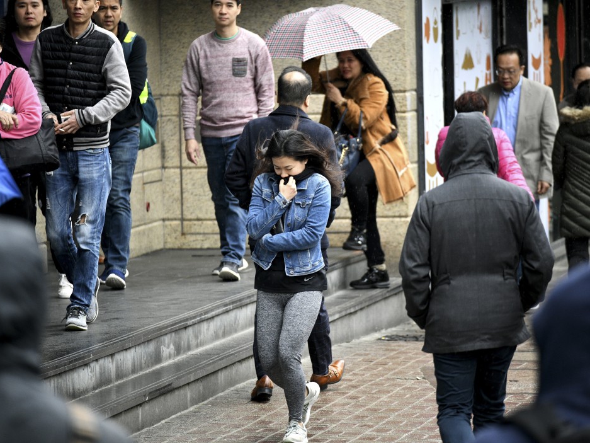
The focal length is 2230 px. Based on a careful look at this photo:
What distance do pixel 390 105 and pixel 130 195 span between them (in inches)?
85.5

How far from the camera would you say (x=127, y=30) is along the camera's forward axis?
15619mm

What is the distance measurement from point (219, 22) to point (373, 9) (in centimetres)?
399

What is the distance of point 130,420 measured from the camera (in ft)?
38.6

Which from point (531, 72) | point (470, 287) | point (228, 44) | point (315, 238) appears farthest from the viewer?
point (531, 72)

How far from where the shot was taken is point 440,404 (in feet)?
30.9

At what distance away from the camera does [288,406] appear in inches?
447

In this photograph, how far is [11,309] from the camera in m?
3.86

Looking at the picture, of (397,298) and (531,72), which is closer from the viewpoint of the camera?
(397,298)

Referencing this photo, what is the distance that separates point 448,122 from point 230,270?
6.55 m

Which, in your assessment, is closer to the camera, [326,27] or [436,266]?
[436,266]

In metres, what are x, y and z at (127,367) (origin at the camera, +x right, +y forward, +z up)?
(-0.93, 12.43, -0.81)

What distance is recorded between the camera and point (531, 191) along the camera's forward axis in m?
18.0

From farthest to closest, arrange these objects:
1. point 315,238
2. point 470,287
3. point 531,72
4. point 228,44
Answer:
1. point 531,72
2. point 228,44
3. point 315,238
4. point 470,287

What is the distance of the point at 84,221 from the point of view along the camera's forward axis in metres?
12.8

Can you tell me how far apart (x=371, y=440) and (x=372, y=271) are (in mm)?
6630

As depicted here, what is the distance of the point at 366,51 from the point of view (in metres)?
17.2

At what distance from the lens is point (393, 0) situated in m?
19.9

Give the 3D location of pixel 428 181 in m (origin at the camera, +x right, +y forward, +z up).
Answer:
(1.24, 20.80, 0.38)

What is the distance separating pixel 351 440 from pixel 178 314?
2534 mm

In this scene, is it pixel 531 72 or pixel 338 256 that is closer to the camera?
pixel 338 256

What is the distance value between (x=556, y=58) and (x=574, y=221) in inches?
407

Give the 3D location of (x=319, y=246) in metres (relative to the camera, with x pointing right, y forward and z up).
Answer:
(0.13, 11.54, -0.13)
